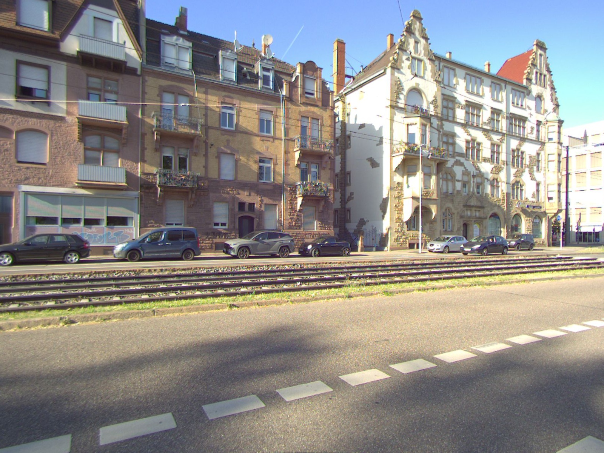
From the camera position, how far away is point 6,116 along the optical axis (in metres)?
20.6

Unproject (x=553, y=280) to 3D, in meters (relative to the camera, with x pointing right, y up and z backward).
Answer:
(7.38, -1.52, -10.74)

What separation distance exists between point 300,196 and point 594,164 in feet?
260

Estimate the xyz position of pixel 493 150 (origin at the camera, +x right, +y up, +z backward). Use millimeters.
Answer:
(21838, 8322, -41940)

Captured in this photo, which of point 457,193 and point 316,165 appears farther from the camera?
point 457,193

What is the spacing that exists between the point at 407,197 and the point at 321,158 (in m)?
9.23

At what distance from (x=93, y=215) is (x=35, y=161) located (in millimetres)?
4075

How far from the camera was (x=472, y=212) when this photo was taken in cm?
3999

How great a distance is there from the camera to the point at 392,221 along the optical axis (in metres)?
33.6

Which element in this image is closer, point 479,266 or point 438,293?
point 438,293

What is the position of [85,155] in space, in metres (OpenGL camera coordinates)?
(-12.97, 4.08, -22.60)

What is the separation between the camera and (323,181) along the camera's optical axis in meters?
29.2

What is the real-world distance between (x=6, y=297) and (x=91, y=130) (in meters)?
17.3

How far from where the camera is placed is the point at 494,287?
30.8ft

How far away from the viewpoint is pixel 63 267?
565 inches

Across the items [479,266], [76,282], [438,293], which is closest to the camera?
[438,293]

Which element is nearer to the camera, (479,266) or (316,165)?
(479,266)

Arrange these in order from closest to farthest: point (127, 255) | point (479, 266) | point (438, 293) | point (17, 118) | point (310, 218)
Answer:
point (438, 293), point (479, 266), point (127, 255), point (17, 118), point (310, 218)

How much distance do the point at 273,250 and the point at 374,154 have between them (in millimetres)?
16702

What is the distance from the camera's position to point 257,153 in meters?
27.8

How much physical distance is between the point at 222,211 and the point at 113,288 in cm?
1770

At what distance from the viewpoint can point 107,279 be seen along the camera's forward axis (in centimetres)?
1170

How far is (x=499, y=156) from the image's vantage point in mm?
42029
